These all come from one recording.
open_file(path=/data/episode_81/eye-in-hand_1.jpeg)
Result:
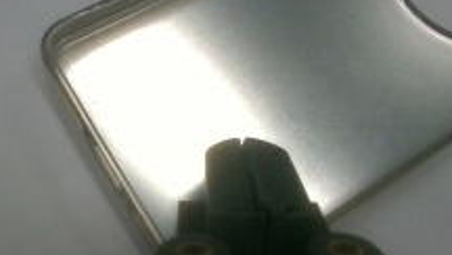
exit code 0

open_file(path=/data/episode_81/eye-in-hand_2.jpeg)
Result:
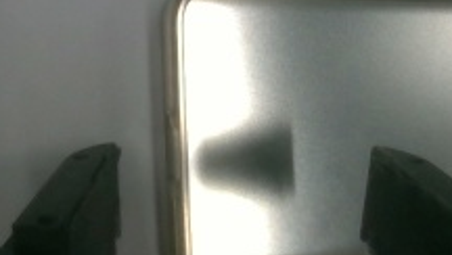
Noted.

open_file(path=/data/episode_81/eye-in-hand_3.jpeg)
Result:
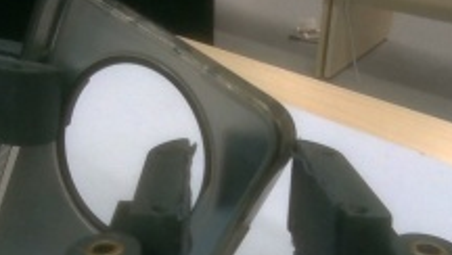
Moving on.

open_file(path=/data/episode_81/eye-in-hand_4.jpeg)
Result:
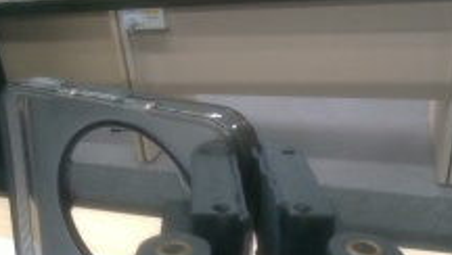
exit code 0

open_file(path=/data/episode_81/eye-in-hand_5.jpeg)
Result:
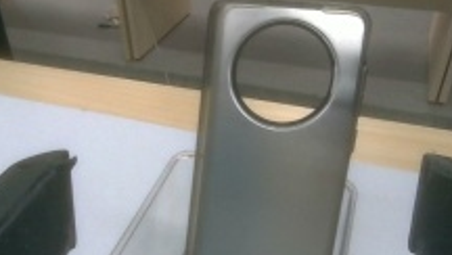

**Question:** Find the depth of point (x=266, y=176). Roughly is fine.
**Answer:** 24 cm

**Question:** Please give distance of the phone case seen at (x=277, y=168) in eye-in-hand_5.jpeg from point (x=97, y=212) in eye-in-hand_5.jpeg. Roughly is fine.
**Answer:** 15 cm

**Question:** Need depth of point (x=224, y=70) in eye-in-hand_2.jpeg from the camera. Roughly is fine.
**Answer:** 11 cm

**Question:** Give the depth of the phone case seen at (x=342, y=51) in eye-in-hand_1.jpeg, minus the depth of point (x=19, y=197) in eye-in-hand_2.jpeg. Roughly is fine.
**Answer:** 3 cm

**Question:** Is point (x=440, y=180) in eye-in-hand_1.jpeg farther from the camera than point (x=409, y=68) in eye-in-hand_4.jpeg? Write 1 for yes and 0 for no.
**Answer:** 0

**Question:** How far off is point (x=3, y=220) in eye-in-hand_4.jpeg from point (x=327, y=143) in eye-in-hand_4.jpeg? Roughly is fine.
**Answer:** 166 cm

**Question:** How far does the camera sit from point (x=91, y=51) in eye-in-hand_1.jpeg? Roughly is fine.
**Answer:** 12 cm

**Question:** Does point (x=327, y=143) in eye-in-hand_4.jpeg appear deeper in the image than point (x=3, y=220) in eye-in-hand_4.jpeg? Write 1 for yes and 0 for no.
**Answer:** 1

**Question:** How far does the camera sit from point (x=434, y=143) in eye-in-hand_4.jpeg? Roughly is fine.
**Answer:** 192 cm

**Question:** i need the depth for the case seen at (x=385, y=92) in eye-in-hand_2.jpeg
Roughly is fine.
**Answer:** 14 cm

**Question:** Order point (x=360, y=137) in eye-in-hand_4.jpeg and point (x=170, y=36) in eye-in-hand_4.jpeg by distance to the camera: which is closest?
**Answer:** point (x=170, y=36) in eye-in-hand_4.jpeg

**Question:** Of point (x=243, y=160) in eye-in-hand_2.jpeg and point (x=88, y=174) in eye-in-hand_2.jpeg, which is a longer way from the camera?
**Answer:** point (x=243, y=160) in eye-in-hand_2.jpeg

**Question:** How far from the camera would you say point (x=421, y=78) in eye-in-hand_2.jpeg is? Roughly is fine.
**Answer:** 14 cm

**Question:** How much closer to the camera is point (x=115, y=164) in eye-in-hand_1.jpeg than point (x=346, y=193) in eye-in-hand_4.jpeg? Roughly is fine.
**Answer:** 159 cm

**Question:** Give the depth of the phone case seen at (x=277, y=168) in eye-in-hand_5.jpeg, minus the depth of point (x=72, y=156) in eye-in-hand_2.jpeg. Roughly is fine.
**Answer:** 14 cm

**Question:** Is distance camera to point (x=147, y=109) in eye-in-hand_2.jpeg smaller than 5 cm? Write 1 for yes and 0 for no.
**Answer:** 0

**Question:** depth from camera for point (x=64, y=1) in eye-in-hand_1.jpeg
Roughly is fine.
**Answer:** 13 cm

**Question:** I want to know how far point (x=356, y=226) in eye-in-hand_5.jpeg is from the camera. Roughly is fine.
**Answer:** 31 cm

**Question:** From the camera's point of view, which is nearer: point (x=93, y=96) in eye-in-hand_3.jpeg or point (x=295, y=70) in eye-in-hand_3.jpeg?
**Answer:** point (x=93, y=96) in eye-in-hand_3.jpeg

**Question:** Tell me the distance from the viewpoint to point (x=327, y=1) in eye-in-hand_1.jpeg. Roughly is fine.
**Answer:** 14 cm

